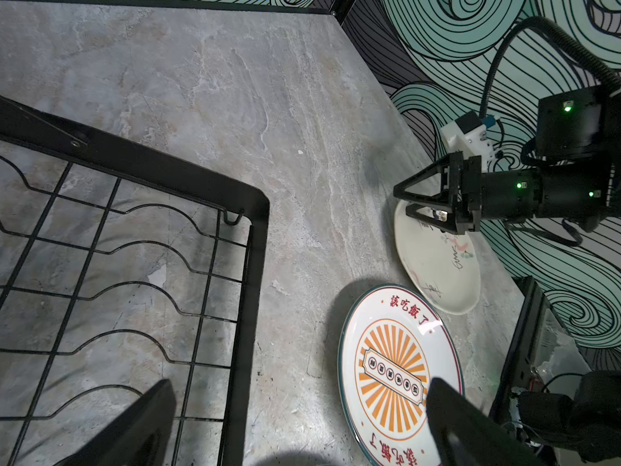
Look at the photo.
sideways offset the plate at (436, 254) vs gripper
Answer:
0.234 m to the right
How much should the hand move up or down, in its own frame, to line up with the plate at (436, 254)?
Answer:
0.140 m down
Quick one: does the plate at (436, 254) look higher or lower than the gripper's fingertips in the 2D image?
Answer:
Higher
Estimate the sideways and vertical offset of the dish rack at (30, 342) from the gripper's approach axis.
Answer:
0.188 m to the left; 0.054 m down
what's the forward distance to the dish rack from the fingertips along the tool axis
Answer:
About 0.069 m
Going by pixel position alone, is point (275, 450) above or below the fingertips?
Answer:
Below
